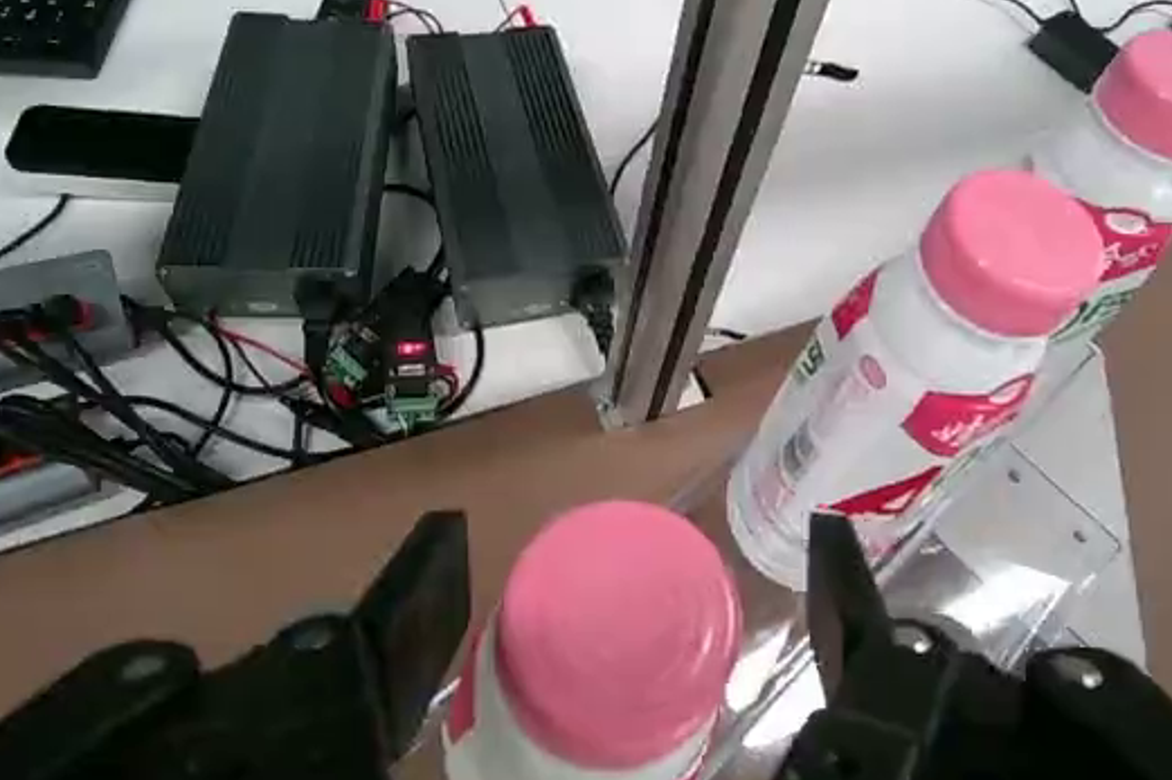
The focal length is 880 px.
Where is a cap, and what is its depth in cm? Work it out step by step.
Position in the image: (621, 612)
Endpoints: (498, 635), (738, 635)
Size in pixels = 738 - 498 = 240 px
True size ≈ 3.9 cm
Distance from the camera = focal length · true size / size in pixels = 880 · 3.9 / 240 = 14.3 cm
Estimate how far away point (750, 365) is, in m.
0.623
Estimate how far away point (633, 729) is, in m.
0.134
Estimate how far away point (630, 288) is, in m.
0.488
